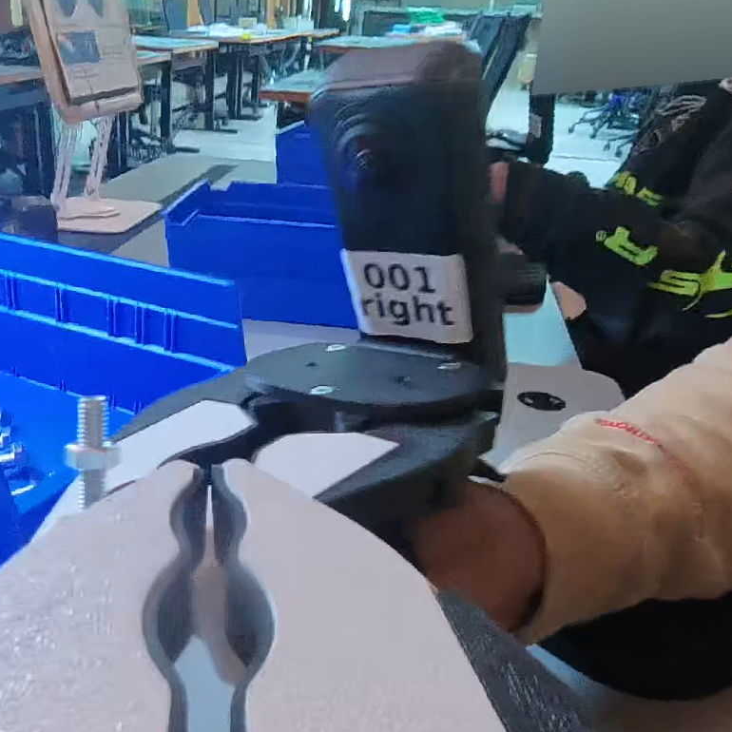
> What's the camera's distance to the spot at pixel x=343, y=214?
24.3 cm
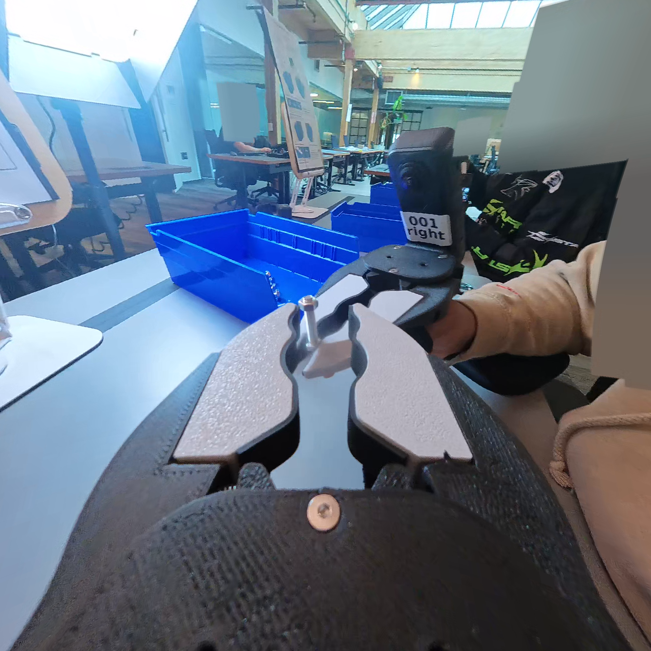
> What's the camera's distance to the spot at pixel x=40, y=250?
163.7 cm
